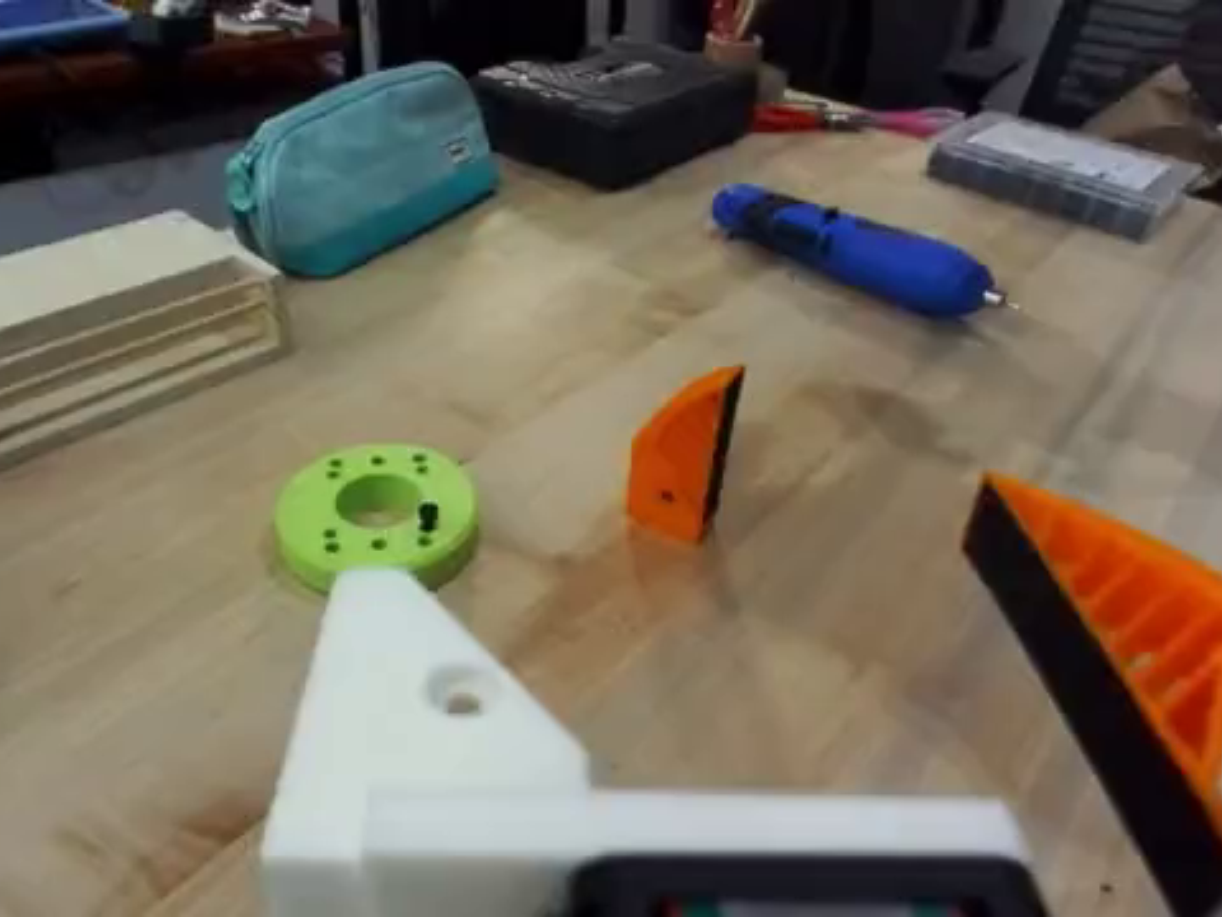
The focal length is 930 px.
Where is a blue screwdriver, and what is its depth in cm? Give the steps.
Location: (902, 266)
Edge pixels: (714, 205), (1009, 304)
Apparent size = √((1009 - 714)² + (304 - 205)²) = 311 px
Physical size ≈ 21.5 cm
Distance = focal length × physical size / apparent size = 930 × 21.5 / 311 = 64.3 cm
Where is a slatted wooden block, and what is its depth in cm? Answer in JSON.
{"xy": [24, 347], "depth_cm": 45.7}
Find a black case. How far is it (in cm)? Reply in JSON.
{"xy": [625, 113], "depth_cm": 73.7}
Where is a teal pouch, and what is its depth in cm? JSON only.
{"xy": [370, 161], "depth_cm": 62.8}
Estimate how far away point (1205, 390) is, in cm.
56.0
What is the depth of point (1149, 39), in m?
1.535
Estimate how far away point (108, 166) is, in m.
1.468
